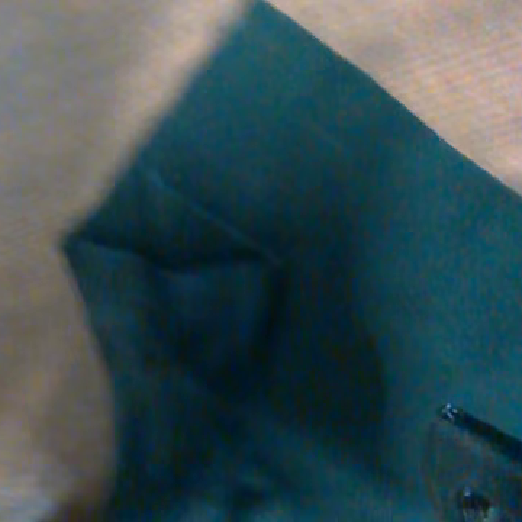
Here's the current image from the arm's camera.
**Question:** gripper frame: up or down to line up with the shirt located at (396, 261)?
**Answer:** It's up in the gripper's frame.

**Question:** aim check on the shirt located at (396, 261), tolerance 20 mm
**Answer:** Nope

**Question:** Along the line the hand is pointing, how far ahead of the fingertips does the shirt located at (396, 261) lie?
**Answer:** 0.04 m or so.

